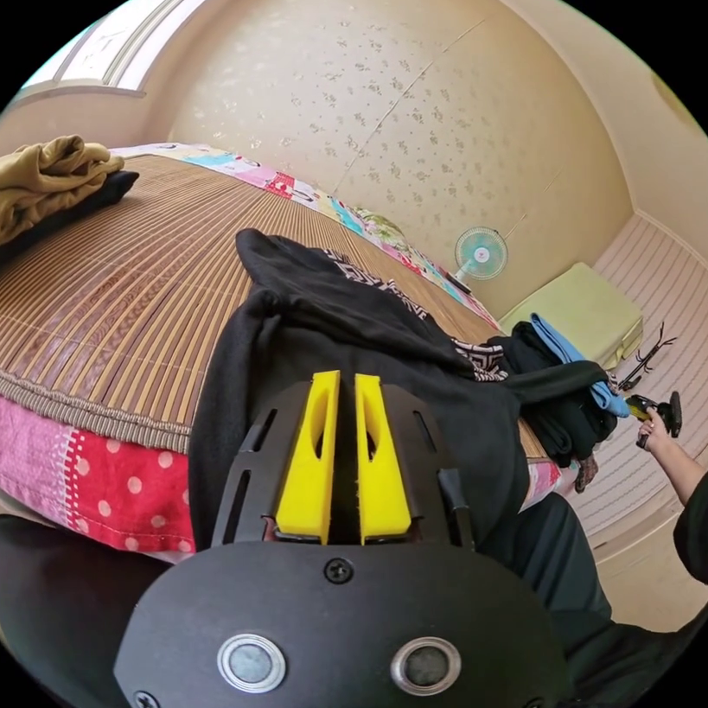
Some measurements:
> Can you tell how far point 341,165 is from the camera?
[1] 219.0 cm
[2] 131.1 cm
[2] 131.1 cm
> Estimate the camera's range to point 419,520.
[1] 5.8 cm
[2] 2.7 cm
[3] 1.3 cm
[1] 5.8 cm
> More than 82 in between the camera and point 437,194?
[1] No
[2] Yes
[1] No
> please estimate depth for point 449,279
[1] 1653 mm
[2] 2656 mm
[1] 1653 mm
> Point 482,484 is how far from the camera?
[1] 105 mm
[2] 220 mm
[2] 220 mm
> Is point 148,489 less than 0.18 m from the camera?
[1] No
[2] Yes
[2] Yes
